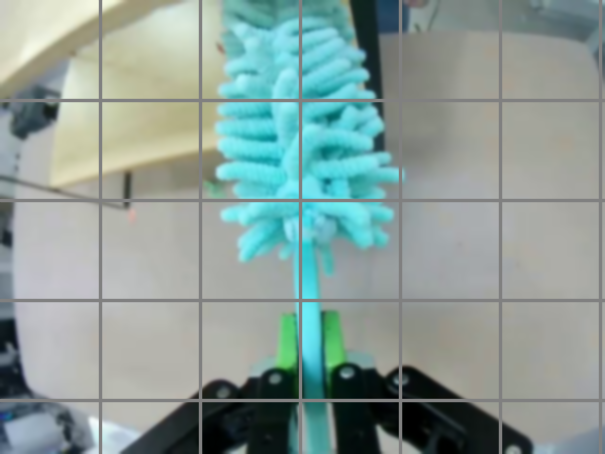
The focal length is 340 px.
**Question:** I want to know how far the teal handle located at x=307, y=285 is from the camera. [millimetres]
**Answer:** 127 mm

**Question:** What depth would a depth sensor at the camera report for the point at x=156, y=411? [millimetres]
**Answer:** 512 mm

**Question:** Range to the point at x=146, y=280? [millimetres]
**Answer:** 541 mm

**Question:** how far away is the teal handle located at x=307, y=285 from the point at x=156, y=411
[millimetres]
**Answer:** 538 mm

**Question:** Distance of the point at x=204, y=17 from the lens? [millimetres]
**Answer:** 314 mm

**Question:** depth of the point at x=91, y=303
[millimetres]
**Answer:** 576 mm

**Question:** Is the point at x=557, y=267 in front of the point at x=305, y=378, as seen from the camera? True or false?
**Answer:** False

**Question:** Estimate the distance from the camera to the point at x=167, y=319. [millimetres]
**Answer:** 520 mm

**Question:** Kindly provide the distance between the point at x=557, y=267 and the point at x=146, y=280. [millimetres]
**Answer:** 601 mm

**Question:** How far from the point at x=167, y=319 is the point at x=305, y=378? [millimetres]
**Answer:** 461 mm

